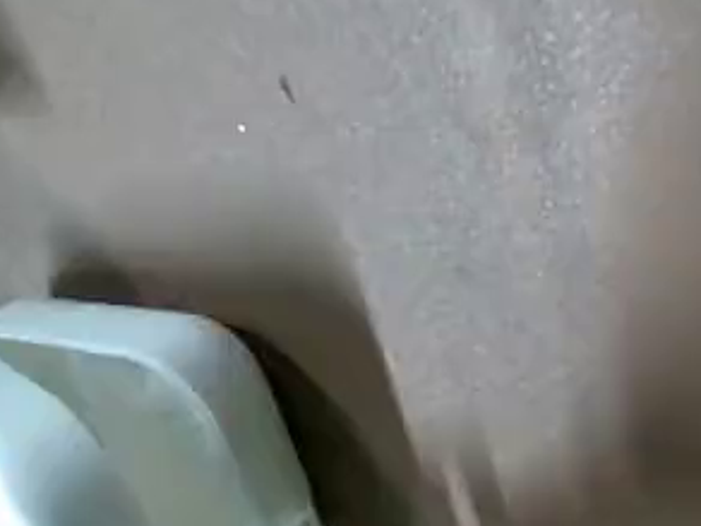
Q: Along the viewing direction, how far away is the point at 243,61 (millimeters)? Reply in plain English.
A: The point at 243,61 sits 137 millimeters from the camera.
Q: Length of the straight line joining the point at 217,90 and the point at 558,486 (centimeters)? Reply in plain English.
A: The direct distance between the point at 217,90 and the point at 558,486 works out to 8.0 centimeters.
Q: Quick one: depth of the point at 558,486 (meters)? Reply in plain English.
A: Measured from the camera, the point at 558,486 is 0.141 meters away.
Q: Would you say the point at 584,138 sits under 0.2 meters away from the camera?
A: Yes
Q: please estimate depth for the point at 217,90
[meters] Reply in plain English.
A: The z-distance from the camera to the point at 217,90 is 0.143 meters.
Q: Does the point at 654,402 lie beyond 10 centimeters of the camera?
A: Yes
